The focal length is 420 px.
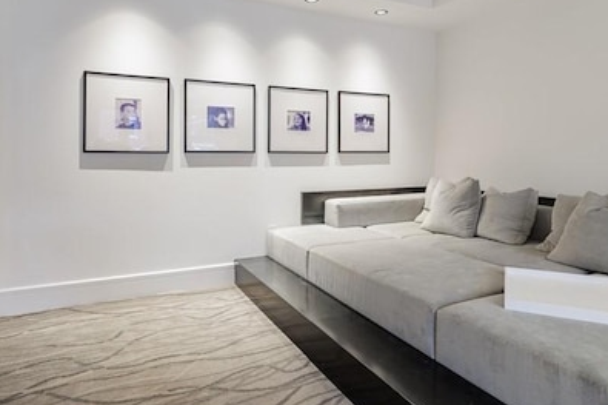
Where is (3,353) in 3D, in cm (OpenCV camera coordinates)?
(-175, 86, 264)

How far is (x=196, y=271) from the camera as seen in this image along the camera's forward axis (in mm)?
3751

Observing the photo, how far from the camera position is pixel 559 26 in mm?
3359

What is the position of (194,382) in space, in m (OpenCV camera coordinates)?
(-0.56, 0.92, 2.33)

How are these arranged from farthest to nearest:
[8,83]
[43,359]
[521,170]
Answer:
1. [521,170]
2. [8,83]
3. [43,359]

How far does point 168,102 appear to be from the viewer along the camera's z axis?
3.47 metres

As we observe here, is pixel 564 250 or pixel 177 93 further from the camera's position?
pixel 177 93

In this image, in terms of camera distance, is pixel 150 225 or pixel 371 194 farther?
pixel 371 194

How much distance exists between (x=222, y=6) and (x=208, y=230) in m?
1.96

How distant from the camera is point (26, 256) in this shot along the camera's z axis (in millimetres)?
3223

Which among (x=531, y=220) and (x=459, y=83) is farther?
(x=459, y=83)

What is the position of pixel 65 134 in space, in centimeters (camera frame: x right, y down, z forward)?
(-180, -53, 323)

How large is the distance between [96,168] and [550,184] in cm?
374

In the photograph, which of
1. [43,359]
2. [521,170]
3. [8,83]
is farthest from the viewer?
[521,170]

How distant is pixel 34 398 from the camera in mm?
2199

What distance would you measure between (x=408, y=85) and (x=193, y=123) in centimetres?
242

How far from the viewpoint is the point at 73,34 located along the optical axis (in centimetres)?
316

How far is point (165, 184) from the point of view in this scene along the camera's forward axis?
3575 mm

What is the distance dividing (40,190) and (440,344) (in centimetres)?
296

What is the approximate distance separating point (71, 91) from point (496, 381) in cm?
330

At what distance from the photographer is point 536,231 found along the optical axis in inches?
133

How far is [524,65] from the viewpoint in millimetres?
3690

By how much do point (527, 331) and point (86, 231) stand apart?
10.1 ft
